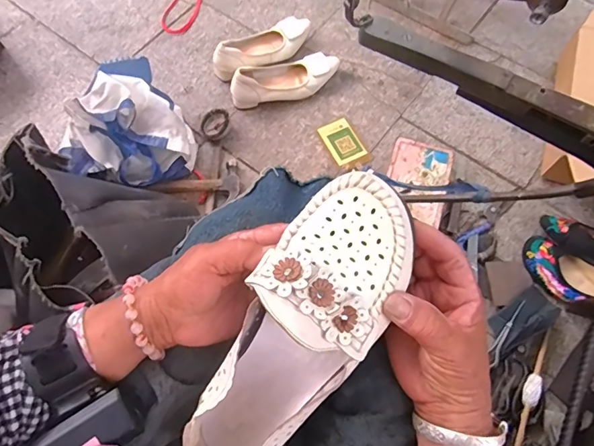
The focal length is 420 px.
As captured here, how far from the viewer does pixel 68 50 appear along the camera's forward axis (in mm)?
968

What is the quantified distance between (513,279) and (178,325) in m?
0.65

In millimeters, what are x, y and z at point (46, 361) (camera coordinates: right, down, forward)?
(-162, 89, 273)

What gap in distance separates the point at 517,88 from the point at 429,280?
0.637 ft

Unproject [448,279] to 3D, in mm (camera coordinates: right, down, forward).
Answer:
(105, 39, 293)

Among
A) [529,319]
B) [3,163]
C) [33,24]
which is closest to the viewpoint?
[3,163]

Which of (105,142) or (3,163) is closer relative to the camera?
(3,163)

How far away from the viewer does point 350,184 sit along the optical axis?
0.26 metres

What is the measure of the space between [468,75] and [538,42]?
768 millimetres

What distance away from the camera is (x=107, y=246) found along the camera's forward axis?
22.31 inches

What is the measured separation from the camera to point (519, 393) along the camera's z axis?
26.14 inches

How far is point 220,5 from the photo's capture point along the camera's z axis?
1019mm

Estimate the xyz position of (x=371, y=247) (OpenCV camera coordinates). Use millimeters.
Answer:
(47, 15, 268)

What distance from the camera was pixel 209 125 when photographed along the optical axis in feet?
2.85

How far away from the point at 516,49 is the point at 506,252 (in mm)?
494

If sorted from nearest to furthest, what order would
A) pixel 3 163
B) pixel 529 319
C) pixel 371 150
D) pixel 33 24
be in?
pixel 3 163
pixel 529 319
pixel 371 150
pixel 33 24

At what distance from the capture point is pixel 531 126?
1.257ft

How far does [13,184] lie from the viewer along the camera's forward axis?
57.2 centimetres

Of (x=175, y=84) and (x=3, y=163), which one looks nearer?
(x=3, y=163)

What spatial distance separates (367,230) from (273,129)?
0.66 metres

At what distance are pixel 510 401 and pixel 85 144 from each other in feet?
2.67

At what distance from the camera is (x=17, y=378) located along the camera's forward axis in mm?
270

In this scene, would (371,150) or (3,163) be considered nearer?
(3,163)
